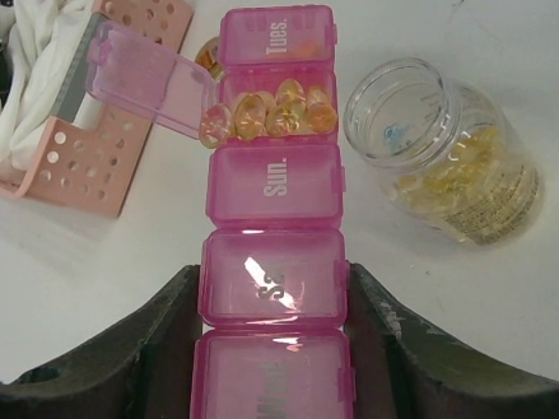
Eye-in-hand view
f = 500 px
| the spot at (x=24, y=409) z distance from camera (millimeters) | 44 |
| the spot at (x=391, y=273) z distance from camera (millimeters) | 241 |
| the spot at (x=241, y=182) z distance from camera (millimeters) | 145 |
| the spot at (x=125, y=264) z distance from camera (millimeters) | 383 |
